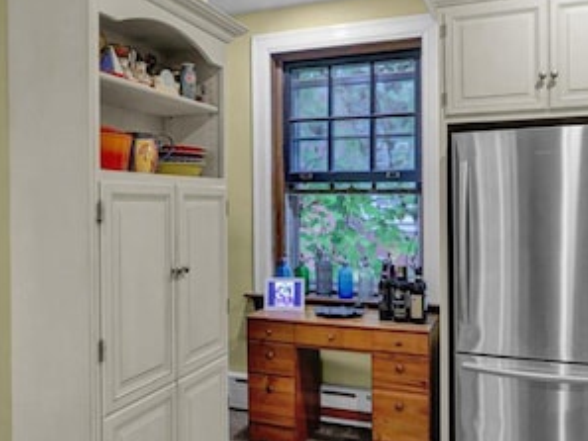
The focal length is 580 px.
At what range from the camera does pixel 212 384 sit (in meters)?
2.34

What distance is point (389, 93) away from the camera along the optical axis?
3800 millimetres

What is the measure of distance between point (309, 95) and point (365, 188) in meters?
0.76

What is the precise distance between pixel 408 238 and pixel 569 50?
154cm

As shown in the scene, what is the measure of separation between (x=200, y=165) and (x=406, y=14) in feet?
6.58

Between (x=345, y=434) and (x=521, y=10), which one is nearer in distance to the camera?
(x=521, y=10)

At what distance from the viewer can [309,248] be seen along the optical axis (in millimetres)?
4045

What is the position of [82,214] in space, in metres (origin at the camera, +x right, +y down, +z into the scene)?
(-0.62, -0.02, 1.69)

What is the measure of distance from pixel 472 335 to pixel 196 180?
1496 millimetres

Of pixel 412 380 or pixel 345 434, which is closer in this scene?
pixel 412 380

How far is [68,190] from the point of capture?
171 centimetres

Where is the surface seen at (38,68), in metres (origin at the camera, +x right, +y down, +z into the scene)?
(-0.78, -0.46, 1.74)

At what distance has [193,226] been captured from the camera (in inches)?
85.6

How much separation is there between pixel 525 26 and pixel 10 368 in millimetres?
2533

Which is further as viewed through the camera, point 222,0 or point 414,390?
point 222,0

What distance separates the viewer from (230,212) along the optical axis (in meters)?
4.08

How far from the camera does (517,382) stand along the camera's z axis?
2661mm

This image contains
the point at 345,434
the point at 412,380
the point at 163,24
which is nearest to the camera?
the point at 163,24

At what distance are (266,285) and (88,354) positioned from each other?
2183 mm

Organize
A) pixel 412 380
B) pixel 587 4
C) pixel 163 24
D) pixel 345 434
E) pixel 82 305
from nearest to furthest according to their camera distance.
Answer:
pixel 82 305
pixel 163 24
pixel 587 4
pixel 412 380
pixel 345 434

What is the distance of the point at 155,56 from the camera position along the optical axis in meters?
2.40

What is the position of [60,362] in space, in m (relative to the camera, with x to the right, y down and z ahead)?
(-0.71, 0.43, 1.74)

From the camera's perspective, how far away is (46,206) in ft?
5.70
